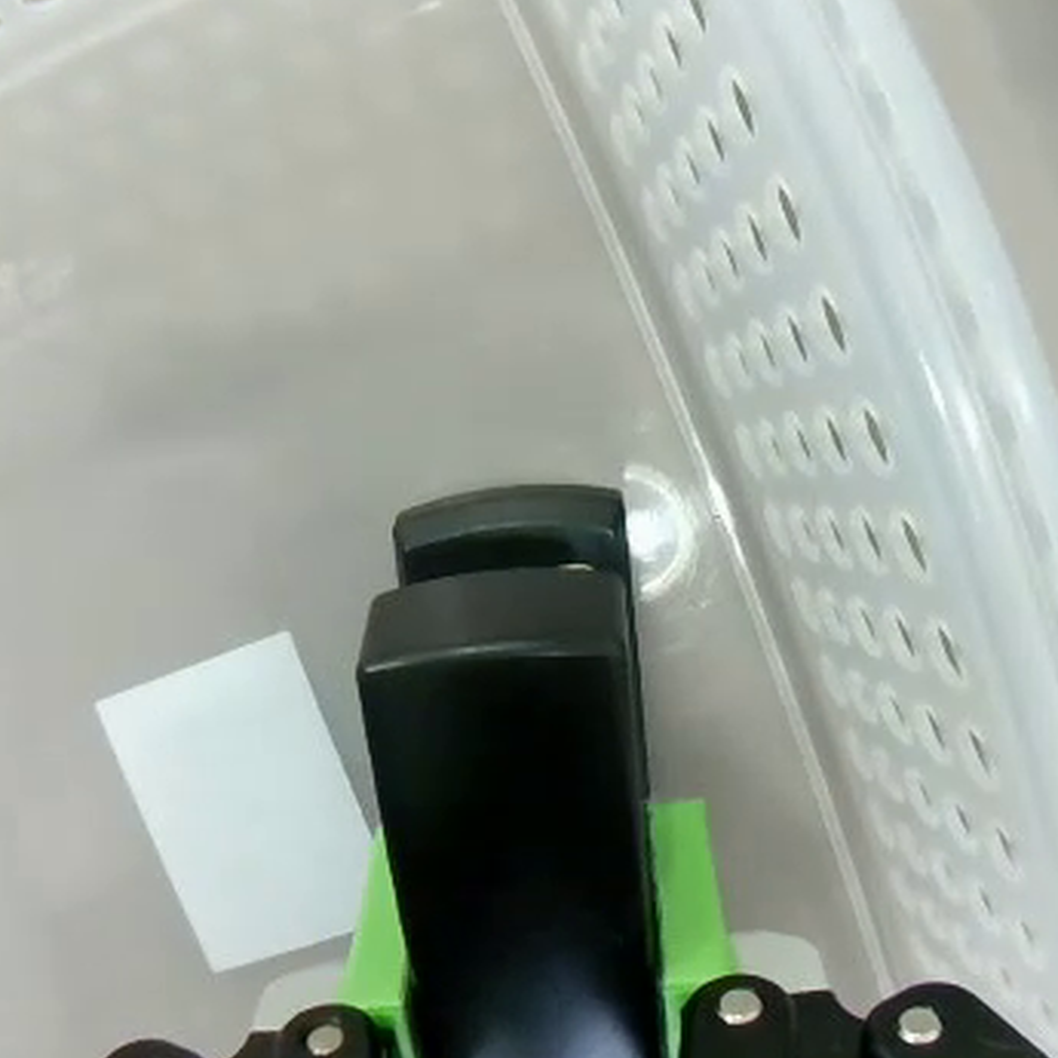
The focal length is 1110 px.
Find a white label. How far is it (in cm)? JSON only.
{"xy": [231, 765], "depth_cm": 17.5}
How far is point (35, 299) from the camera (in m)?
0.17
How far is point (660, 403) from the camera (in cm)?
16.7
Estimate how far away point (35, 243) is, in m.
0.17
